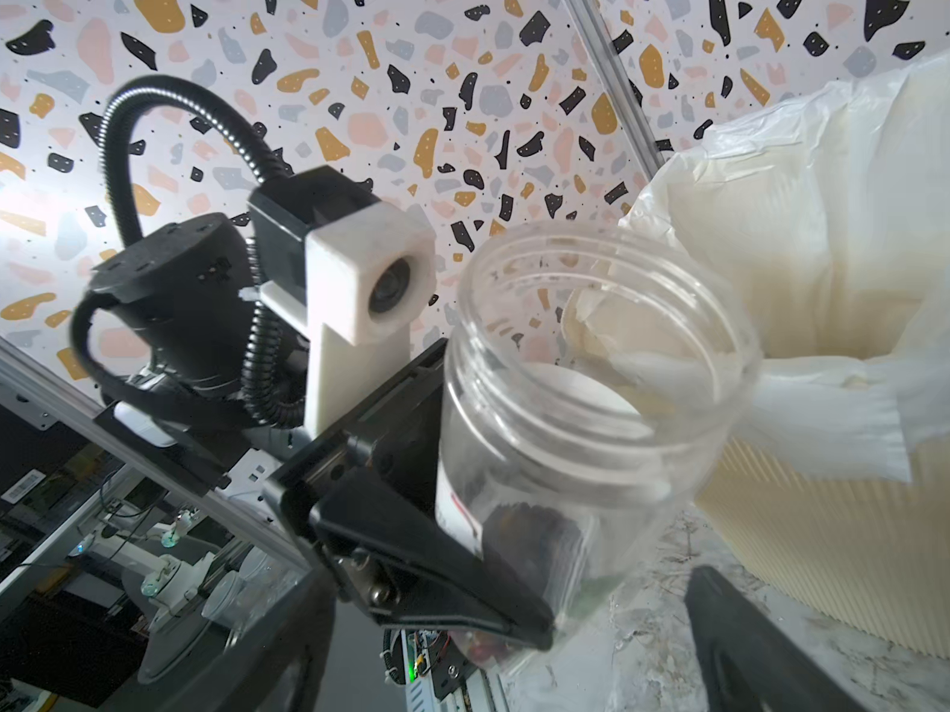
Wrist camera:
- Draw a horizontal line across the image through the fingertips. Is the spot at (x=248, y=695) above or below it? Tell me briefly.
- In the image, the spot at (x=248, y=695) is below the fingertips.
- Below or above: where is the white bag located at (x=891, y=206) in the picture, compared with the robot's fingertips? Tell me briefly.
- In the picture, the white bag located at (x=891, y=206) is above the robot's fingertips.
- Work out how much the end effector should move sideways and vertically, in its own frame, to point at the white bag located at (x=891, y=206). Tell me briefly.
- Go 26.8 centimeters right and 5.0 centimeters up.
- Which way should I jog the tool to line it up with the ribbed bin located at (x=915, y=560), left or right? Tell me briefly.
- Confirmed: right.
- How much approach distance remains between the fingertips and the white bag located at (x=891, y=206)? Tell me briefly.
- Looks like 24.3 centimeters.
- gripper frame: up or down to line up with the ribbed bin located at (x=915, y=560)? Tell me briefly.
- Shift down.
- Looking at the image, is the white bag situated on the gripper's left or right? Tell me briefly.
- Right, I think.
